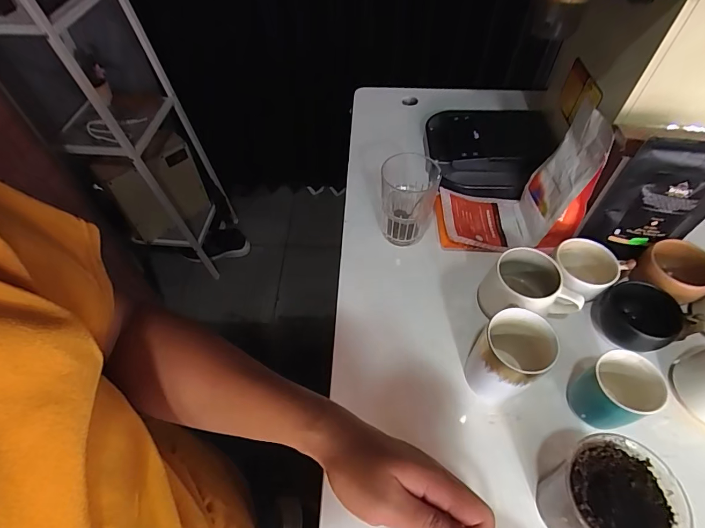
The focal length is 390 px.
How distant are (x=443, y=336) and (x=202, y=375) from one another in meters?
0.301

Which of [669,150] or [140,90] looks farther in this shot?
[140,90]

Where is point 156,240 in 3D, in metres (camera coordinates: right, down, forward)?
(-0.766, -0.089, 1.521)

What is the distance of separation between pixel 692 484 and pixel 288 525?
3.318 ft

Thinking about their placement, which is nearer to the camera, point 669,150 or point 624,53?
point 669,150

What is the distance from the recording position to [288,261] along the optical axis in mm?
1759

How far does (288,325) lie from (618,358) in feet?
4.303

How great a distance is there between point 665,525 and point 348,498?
258 mm

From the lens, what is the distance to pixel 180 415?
326mm

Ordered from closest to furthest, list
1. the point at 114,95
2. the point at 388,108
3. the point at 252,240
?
the point at 388,108 < the point at 114,95 < the point at 252,240

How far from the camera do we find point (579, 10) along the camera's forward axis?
0.500m

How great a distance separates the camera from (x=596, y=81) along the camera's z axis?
1.902 feet

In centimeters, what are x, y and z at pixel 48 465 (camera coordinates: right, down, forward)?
(-14.0, 9.3, 17.9)

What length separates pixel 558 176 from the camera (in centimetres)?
54.5

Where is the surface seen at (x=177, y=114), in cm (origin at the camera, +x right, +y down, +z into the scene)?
(-61.3, -52.4, 136.7)

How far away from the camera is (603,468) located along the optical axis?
340 mm

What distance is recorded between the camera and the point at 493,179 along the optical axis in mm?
669

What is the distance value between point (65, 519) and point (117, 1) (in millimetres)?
1339

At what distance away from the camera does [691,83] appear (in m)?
0.486

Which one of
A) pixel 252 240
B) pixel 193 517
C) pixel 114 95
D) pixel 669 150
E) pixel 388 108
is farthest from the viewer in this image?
pixel 252 240

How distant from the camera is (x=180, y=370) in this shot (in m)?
0.325

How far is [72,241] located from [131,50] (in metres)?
1.196
